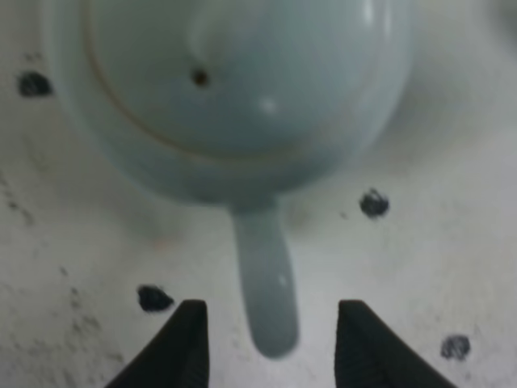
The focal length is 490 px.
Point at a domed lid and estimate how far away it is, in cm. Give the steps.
Location: (234, 78)
Opposite edges: (98, 78), (367, 78)
Span in pixels = 367 - 98 = 269 px
Real span: about 8.3 cm
Distance from the camera = focal length * real span / span in pixels = 490 * 8.3 / 269 = 15.1 cm
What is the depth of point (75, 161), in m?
0.15
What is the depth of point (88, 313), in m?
0.16
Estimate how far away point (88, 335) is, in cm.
16.2
